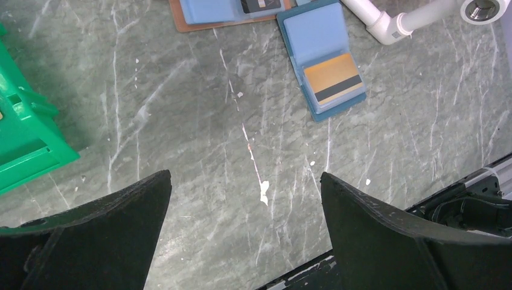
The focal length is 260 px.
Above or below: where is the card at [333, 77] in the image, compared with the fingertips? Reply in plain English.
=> The card at [333, 77] appears above the fingertips in the image.
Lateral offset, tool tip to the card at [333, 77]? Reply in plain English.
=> From here, 116 mm to the right.
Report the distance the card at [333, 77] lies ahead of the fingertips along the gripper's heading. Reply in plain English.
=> The card at [333, 77] is 233 mm ahead.
